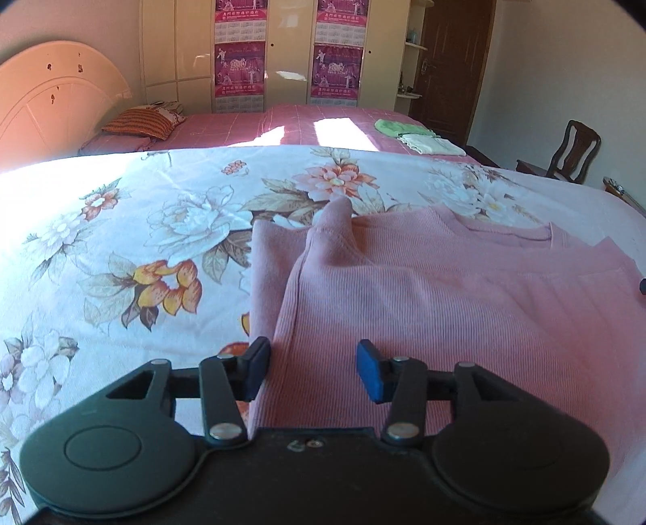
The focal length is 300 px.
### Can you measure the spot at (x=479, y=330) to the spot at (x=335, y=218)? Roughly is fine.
Straight line: 13 cm.

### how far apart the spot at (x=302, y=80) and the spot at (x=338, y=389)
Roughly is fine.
roughly 242 cm

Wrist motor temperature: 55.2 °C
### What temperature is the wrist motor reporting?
The wrist motor is reporting 55.2 °C.

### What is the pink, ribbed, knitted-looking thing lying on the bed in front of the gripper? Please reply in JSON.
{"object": "a pink ribbed garment, such as a sweater or top"}

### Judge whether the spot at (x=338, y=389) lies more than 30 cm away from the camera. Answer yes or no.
No

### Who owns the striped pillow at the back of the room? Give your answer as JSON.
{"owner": null, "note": "The photo can't show who owns the pillow."}

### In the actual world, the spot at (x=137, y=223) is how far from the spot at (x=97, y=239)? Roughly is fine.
I get 5 cm.

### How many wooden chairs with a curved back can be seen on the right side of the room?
There is one chair.

